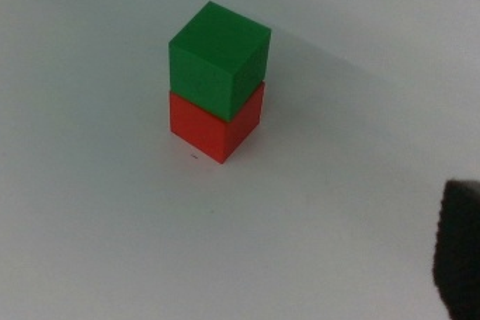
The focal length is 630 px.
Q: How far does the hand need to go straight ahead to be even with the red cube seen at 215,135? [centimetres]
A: approximately 30.2 cm
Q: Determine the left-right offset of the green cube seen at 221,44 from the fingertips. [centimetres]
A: right by 2.8 cm
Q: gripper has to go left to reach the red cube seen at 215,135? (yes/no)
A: no
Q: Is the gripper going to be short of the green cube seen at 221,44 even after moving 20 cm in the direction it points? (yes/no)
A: yes
